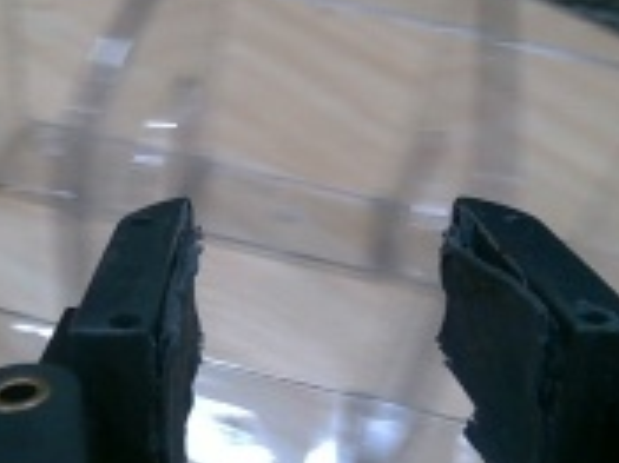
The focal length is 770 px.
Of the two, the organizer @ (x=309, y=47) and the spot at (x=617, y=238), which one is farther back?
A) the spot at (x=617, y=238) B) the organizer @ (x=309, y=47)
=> B
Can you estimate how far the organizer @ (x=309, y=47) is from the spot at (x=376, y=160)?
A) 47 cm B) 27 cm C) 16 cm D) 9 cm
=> D
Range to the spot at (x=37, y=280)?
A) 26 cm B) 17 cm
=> A
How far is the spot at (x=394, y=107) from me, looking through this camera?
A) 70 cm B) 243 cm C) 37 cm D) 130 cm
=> C
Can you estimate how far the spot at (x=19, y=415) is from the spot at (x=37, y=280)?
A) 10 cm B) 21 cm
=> B
